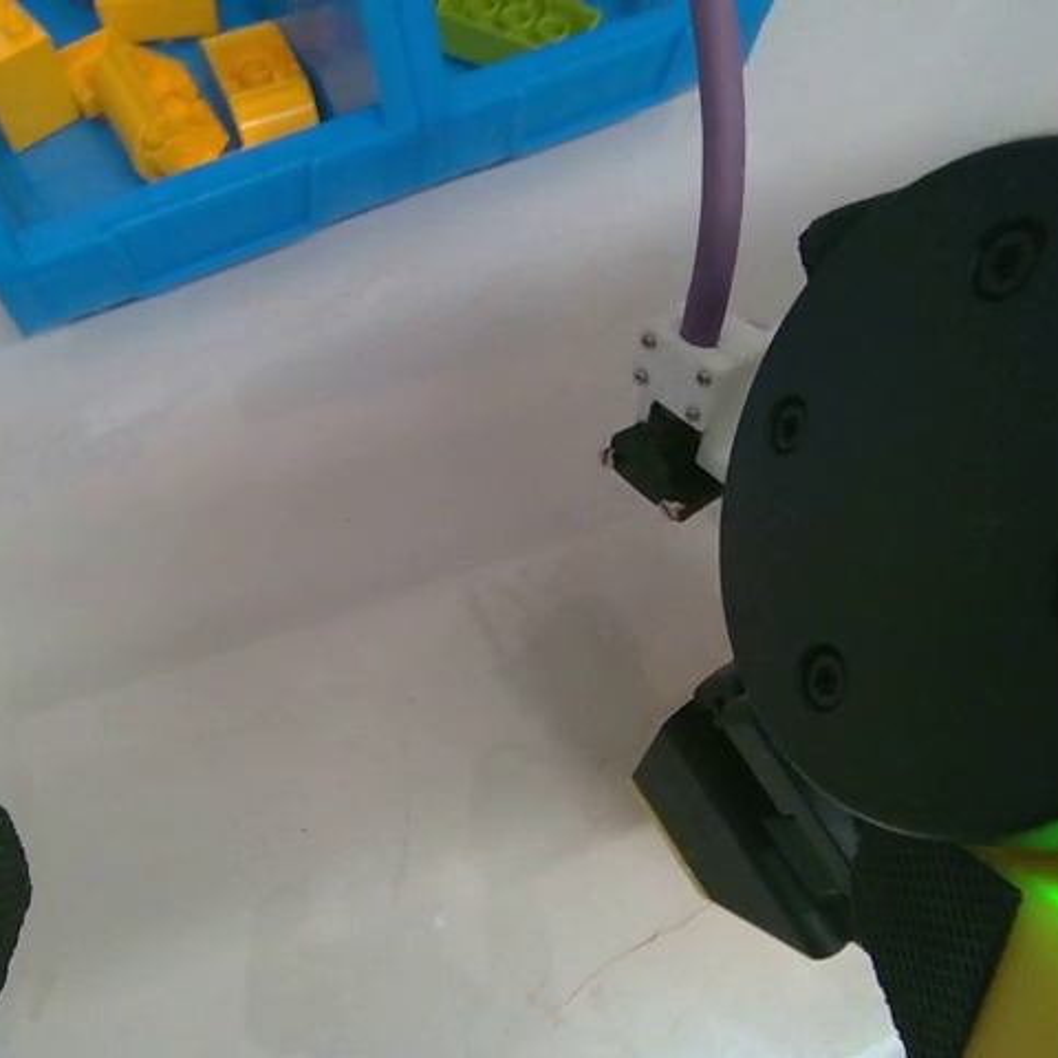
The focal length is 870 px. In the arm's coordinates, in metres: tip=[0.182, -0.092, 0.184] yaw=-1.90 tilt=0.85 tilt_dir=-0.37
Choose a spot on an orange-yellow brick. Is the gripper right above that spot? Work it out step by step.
Orange-yellow brick: at (3, 49)
Going straight down, the gripper lands at: (413, 880)
Offset right in the picture ≈ -0.153 m
Offset up in the picture ≈ 0.288 m
Picture right, in the arm's axes = (cos(yaw), sin(yaw)) = (cos(-1.90), sin(-1.90)) = (-0.323, -0.946)
Picture up, in the arm's axes = (-sin(yaw), cos(yaw)) = (0.946, -0.323)
Move = offset right × picture right + offset up × picture up = -0.153 × (-0.323, -0.946) + 0.288 × (0.946, -0.323) = (0.322, 0.052) m
Goal = tip + move = (0.182, -0.092) + (0.322, 0.052) = (0.504, -0.040) m
Length of the move = √(0.322² + 0.052²) = 0.326 m
Lined up (within 0.02 m)? 0.326 ≥ 0.02, so no
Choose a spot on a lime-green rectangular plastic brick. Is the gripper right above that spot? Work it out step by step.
Lime-green rectangular plastic brick: at (481, 31)
Going straight down, the gripper lands at: (413, 880)
Offset right in the picture ≈ 0.029 m
Offset up in the picture ≈ 0.328 m
Picture right, in the arm's axes = (cos(yaw), sin(yaw)) = (cos(-1.90), sin(-1.90)) = (-0.323, -0.946)
Picture up, in the arm's axes = (-sin(yaw), cos(yaw)) = (0.946, -0.323)
Move = offset right × picture right + offset up × picture up = 0.029 × (-0.323, -0.946) + 0.328 × (0.946, -0.323) = (0.301, -0.133) m
Goal = tip + move = (0.182, -0.092) + (0.301, -0.133) = (0.483, -0.225) m
Length of the move = √(0.301² + (-0.133)²) = 0.329 m
Lined up (within 0.02 m)? 0.329 ≥ 0.02, so no
